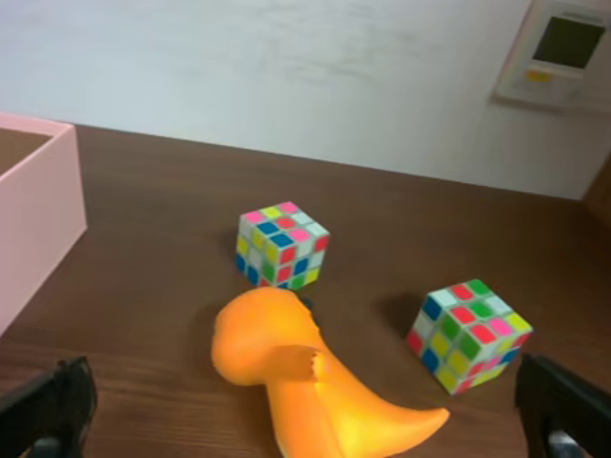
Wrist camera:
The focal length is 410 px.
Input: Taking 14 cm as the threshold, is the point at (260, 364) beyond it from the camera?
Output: Yes
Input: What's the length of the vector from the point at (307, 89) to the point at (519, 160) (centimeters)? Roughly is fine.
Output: 36 cm or so.
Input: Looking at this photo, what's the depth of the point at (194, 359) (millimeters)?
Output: Its depth is about 291 mm.
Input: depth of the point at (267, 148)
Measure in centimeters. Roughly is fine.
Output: I'd estimate 62 cm.
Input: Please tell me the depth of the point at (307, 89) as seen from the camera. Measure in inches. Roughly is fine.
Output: Its depth is about 22 in.
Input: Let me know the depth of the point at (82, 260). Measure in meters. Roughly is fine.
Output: Roughly 0.35 m from the viewpoint.
